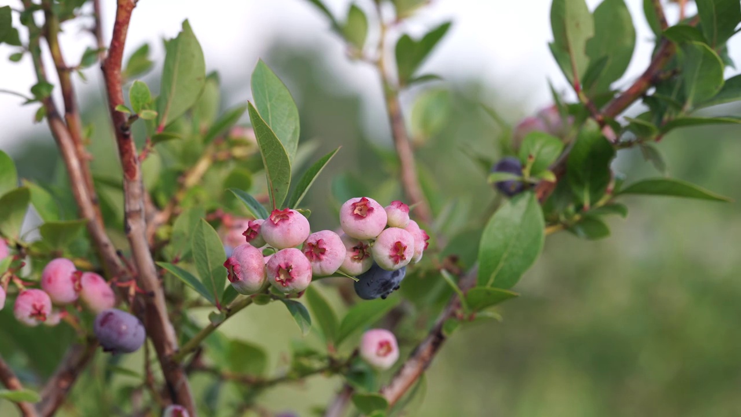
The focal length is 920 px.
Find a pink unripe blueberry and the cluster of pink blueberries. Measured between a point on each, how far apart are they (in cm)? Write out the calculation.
Pink unripe blueberry: pixel (246, 269), depth ≈ 20.5 cm
Cluster of pink blueberries: pixel (327, 250), depth ≈ 20.6 cm
Offset across the image ≈ 1.9 cm
Depth offset = 20.6 − 20.5 = 0.1 cm
Total distance = √(offset across the image² + depth offset²) = √(1.9² + 0.1²) = 1.9 cm
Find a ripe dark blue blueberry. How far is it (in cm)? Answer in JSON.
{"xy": [378, 282], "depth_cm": 22.2}
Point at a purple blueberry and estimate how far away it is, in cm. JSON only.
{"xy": [118, 331], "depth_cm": 25.3}
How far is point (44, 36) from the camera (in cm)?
28.2
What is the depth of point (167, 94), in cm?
26.5
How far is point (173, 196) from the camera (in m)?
0.352
